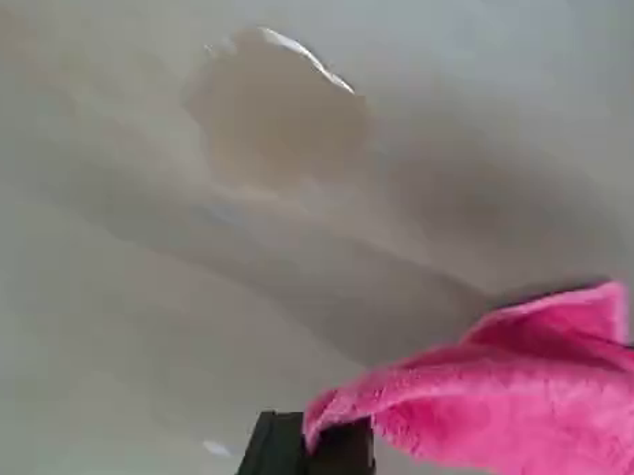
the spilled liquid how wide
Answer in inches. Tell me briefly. 3.4 in wide.
